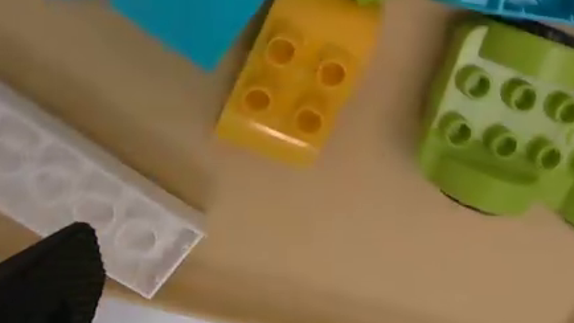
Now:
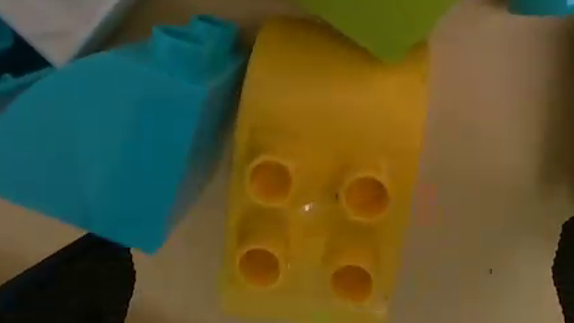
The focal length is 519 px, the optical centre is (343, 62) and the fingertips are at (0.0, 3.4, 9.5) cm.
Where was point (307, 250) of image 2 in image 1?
[287, 98]
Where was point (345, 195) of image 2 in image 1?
[321, 70]
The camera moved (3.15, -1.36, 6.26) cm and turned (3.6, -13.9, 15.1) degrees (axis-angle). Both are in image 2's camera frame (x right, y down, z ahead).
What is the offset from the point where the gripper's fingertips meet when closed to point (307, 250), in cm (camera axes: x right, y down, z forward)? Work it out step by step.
In image 1: (287, 98)
Lens distortion: small
Corrected for the turn = (287, 98) rotated by (-3.6, 13.9, -15.1) degrees = (428, 128)
Disparity in y = 128 − 250 = -122 px
Pixels from centre = 128 − 62 = 66 px
Depth = (focal length × move down − pixels from centre × move ahead) ÷ disparity = (519 × (-1.36) − 66 × 6.26) ÷ (-122) = (-705.84 − 413.16) ÷ (-122) = -1119 ÷ (-122) = 9.2 cm
Right of the camera = (x − centre x) × depth ÷ focal length = (307 − 343) × 9.2 ÷ 519 = -0.6 cm
Down from the camera = (y − centre y) × depth ÷ focal length = (250 − 62) × 9.2 ÷ 519 = 3.3 cm
Offset = (right, down, depth) − fingertips = (-0.6, 3.3, 9.2) − (0.0, 3.4, 9.5) = (-0.6, -0.1, -0.3) cm
If I closed now, would that point be between the fingertips? yes
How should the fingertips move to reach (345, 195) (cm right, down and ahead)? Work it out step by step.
In image 1: (321, 70)
Lens distortion: small
Corrected for the turn = (321, 70) rotated by (-3.6, 13.9, -15.1) degrees = (454, 92)
Disparity in x = 454 − 345 = 109 px
Pixels from centre = 454 − 343 = 111 px
Depth = (focal length × move right − pixels from centre × move ahead) ÷ disparity = (519 × 3.15 − 111 × 6.26) ÷ 109 = (1634.85 − 694.86) ÷ 109 = 939.99 ÷ 109 = 8.6 cm
Right of the camera = (x − centre x) × depth ÷ focal length = (345 − 343) × 8.6 ÷ 519 = 0.0 cm
Down from the camera = (y − centre y) × depth ÷ focal length = (195 − 62) × 8.6 ÷ 519 = 2.2 cm
Offset = (right, down, depth) − fingertips = (0.0, 2.2, 8.6) − (0.0, 3.4, 9.5) = (0.0, -1.2, -0.9) cm
If I closed now, would that point be between the fingertips? maybe
